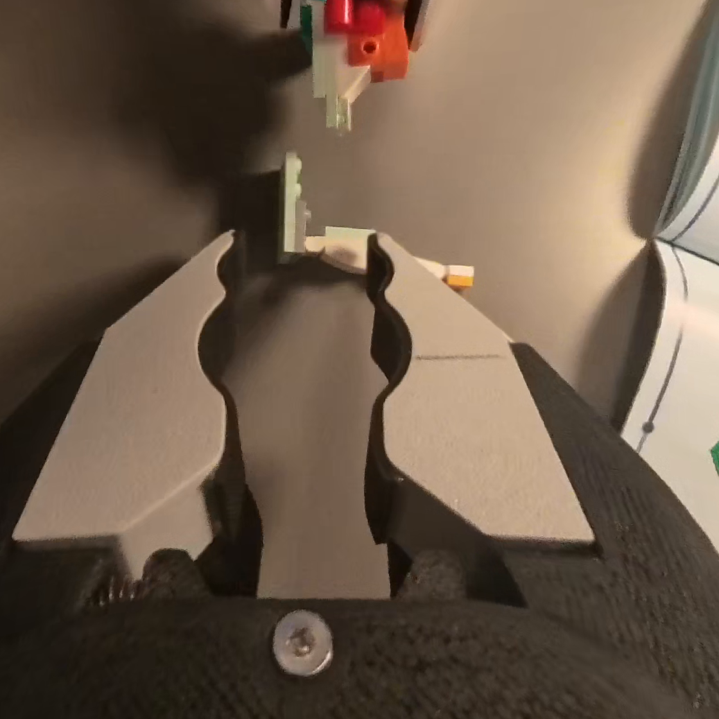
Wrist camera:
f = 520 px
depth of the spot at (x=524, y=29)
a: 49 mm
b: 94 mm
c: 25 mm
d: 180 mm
d
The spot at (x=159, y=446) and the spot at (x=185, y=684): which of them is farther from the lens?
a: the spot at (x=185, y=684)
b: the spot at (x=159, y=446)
b
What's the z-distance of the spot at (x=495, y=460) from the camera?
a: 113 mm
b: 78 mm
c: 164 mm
b
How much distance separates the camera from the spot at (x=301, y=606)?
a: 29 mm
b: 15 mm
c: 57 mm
c
